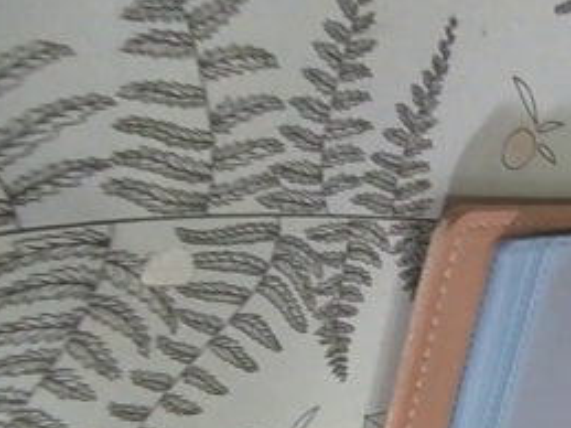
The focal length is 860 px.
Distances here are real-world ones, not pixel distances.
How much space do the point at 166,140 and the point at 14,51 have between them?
0.02m

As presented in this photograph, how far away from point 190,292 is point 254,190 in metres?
0.02

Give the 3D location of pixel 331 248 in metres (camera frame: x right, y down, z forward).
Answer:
(0.007, 0.005, 0.134)

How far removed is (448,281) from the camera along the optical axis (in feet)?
0.47

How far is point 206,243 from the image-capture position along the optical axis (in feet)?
0.40

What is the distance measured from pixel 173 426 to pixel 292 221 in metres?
0.03

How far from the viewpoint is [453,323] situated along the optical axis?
0.478 feet

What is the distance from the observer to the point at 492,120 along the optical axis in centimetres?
14.5

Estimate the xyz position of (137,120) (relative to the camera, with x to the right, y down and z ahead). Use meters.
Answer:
(-0.018, -0.012, 0.110)

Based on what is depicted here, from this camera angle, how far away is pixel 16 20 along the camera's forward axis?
0.321 ft

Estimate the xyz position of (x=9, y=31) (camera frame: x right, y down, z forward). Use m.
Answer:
(-0.030, -0.020, 0.098)

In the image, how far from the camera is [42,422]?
11.7 cm

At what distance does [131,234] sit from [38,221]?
0.01 meters

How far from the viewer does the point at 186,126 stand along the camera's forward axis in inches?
4.47

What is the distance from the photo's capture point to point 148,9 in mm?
105

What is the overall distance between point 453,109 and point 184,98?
4.8 cm

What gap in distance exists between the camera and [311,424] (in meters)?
0.14
